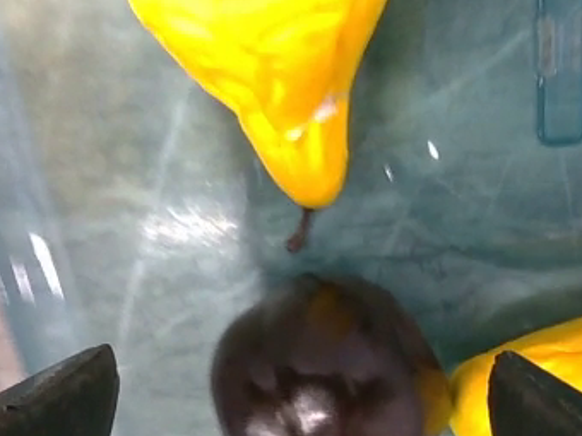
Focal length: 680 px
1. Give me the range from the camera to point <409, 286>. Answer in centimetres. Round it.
21 cm.
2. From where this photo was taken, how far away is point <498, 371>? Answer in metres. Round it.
0.14 m.
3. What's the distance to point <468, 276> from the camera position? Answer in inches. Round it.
8 in.
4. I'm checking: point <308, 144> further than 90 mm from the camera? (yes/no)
Yes.
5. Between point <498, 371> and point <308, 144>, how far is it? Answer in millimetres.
70 mm.
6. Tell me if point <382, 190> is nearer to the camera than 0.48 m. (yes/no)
Yes.
